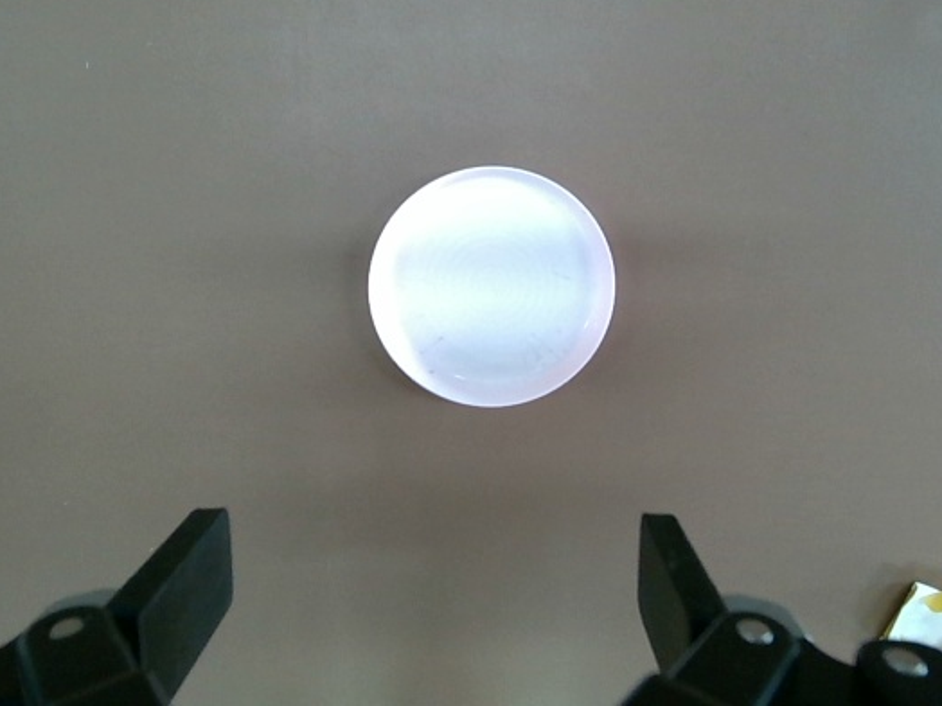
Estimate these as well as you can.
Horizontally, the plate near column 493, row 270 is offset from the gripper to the right.
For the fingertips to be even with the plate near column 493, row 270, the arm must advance 376 mm.
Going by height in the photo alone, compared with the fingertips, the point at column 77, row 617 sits lower.
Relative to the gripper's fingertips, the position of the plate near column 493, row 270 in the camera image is higher.
